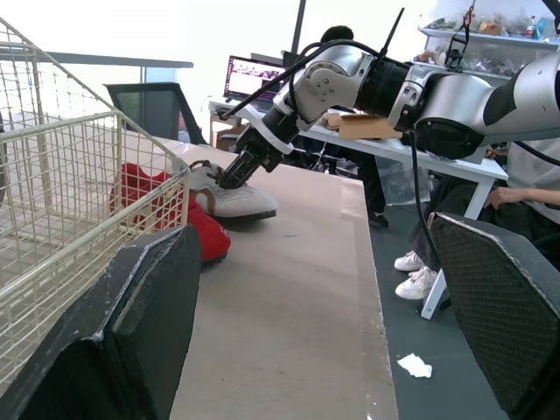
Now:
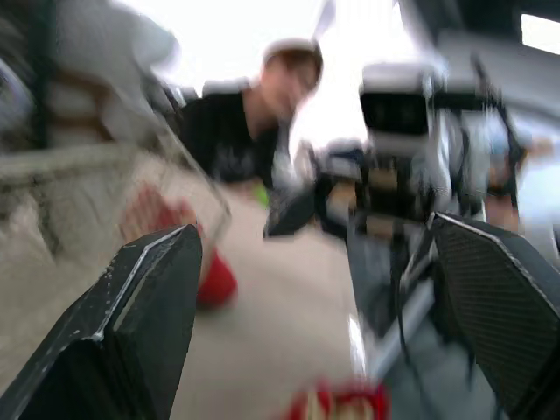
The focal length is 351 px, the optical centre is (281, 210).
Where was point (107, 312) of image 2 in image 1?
on the gripper
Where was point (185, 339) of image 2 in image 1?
on the gripper
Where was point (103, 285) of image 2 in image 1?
on the gripper
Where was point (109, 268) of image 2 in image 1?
on the gripper
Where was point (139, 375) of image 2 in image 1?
on the gripper
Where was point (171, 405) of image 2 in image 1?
on the gripper
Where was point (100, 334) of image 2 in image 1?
on the gripper
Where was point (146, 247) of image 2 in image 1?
on the gripper
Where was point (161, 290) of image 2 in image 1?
on the gripper
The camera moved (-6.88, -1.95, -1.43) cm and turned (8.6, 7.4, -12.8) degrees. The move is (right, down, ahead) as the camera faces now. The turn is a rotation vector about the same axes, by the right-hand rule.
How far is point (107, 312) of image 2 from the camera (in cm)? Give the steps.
Same point in image 1: it moves with the camera, so can't triangulate
Estimated depth ≈ 5.7 cm
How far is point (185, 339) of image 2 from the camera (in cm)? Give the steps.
Same point in image 1: it moves with the camera, so can't triangulate
Estimated depth ≈ 8.0 cm
